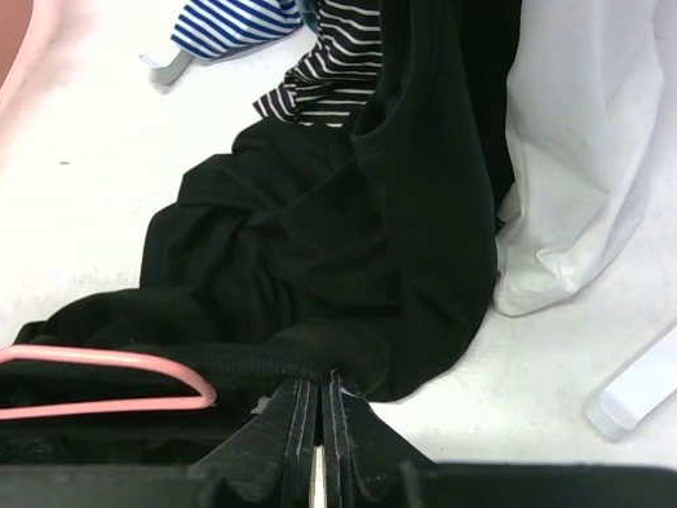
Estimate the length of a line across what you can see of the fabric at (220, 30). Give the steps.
Actual size: about 11.2 cm
Edges: (173, 30), (293, 30)
Apparent size = 293 - 173 = 120 px
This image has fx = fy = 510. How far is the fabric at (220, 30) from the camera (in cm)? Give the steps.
Distance from the camera = focal length * actual size / apparent size = 510 * 11.2 / 120 = 47.6 cm
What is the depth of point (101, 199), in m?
0.490
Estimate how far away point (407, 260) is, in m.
0.341
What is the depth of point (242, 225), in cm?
41.9
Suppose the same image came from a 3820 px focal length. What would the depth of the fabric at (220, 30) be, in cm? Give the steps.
Distance from the camera = focal length * actual size / apparent size = 3820 * 11.2 / 120 = 356.5 cm
